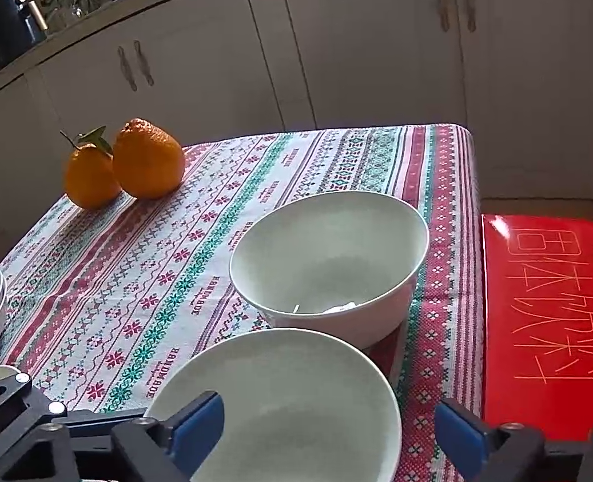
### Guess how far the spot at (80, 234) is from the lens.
45.7 cm.

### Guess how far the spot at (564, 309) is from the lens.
22.6 cm.

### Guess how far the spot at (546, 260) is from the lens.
26.3 cm.

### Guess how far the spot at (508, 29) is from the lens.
78.6 cm.

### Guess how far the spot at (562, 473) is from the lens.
7.0 cm.

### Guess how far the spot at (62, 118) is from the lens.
121.8 cm.

